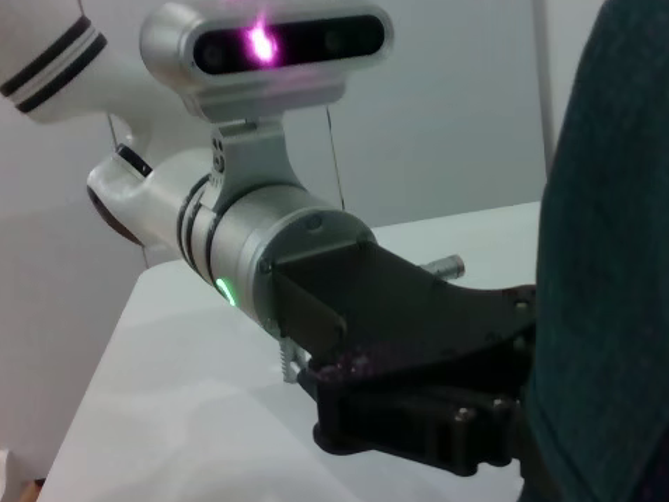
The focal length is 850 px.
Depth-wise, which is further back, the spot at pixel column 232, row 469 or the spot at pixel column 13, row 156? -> The spot at pixel column 13, row 156
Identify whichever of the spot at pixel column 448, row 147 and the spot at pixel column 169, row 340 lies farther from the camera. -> The spot at pixel column 448, row 147
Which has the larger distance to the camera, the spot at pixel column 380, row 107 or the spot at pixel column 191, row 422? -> The spot at pixel column 380, row 107
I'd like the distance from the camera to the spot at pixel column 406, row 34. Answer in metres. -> 1.27 metres
